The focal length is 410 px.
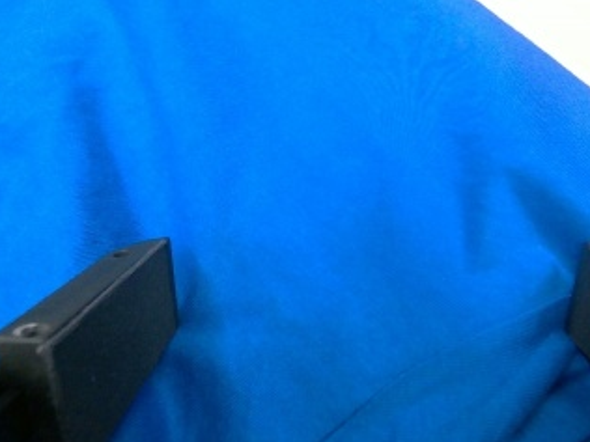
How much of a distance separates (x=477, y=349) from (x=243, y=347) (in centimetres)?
5.1

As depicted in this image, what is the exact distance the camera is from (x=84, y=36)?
0.141 m

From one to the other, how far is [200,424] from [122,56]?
11.3 centimetres

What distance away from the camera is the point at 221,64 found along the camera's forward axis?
0.128 metres

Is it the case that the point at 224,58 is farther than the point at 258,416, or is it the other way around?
the point at 224,58

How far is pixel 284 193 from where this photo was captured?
0.106 meters

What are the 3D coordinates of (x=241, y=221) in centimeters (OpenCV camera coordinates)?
(-1.3, 0.0, 10.4)

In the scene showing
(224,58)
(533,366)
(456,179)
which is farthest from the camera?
(224,58)

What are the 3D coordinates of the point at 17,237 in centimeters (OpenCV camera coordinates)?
(-7.1, 0.4, 11.1)

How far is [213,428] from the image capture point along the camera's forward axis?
3.51 inches

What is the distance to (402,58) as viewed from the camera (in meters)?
0.121

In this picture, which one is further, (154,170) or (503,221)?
(154,170)

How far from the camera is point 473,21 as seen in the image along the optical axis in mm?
121

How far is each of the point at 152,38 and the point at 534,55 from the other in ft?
0.390

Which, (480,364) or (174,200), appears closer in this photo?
(480,364)

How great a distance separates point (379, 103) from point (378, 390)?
0.076 metres

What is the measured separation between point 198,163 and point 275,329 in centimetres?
5.0

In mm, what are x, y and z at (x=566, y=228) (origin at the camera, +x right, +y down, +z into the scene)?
(63, 2, 89)

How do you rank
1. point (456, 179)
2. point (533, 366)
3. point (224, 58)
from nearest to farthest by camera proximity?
1. point (533, 366)
2. point (456, 179)
3. point (224, 58)

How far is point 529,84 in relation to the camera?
0.345ft

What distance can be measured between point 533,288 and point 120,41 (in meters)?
0.142

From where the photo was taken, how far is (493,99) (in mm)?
106

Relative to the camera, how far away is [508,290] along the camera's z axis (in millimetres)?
87
